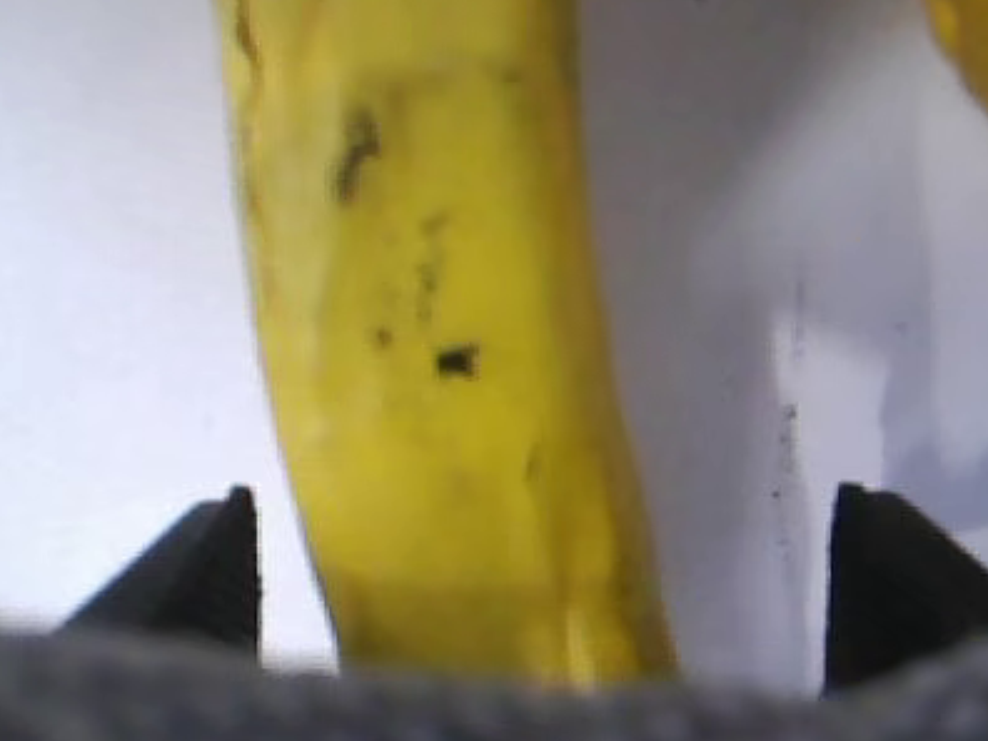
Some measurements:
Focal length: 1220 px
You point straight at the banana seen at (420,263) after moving 1 centimetre to the left and 4 centimetres up.
